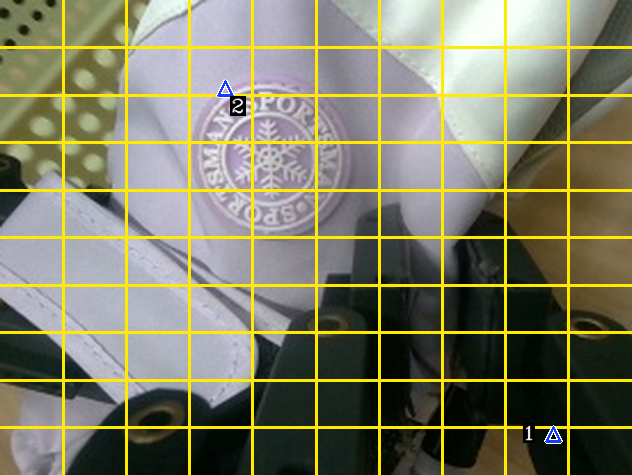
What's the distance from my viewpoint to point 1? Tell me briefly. 0.068 m or so.
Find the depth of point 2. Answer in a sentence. Its depth is about 0.092 m.
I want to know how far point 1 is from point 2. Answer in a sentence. The distance is about 0.078 m.
